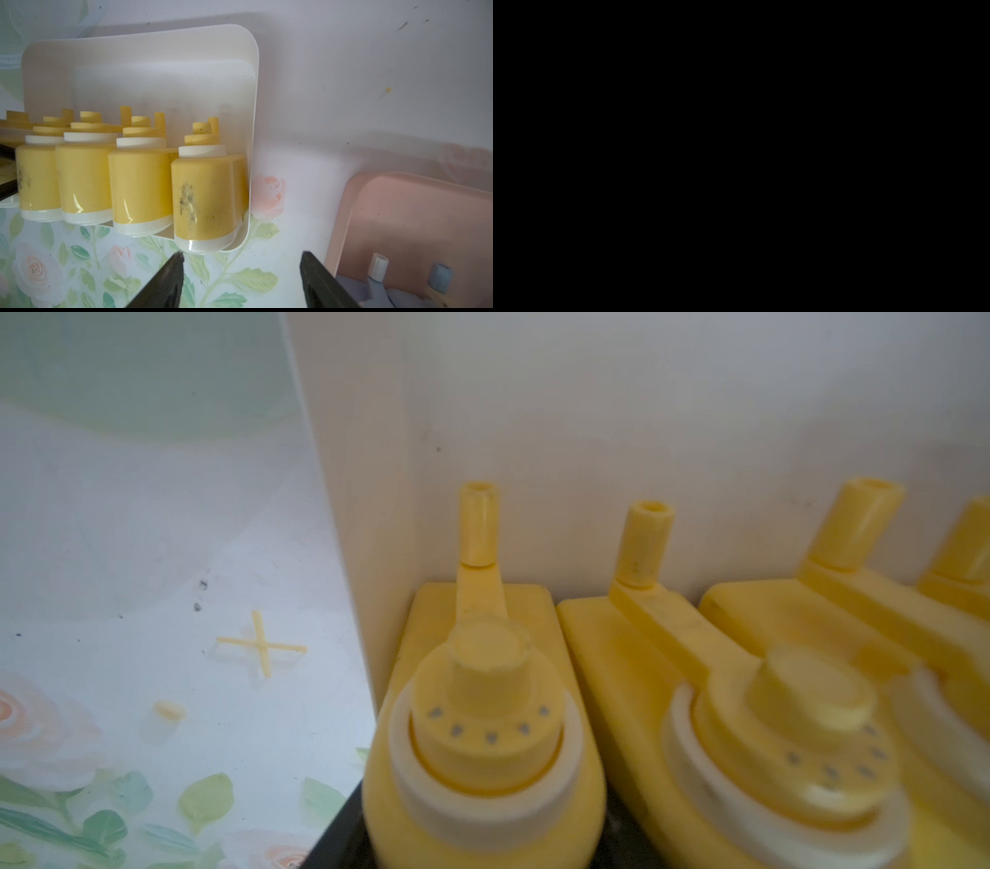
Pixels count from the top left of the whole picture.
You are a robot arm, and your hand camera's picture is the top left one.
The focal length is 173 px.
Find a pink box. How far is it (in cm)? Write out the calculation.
Location: (413, 212)
Edges: (406, 291), (434, 179)
Apparent span = sqrt((434 - 406)**2 + (291 - 179)**2) = 115 px
Physical span ~ 10.4 cm
Distance from the camera = focal length * physical span / apparent span = 173 * 10.4 / 115 = 15.6 cm
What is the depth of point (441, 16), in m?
0.144
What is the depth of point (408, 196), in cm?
15.9
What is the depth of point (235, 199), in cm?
13.4
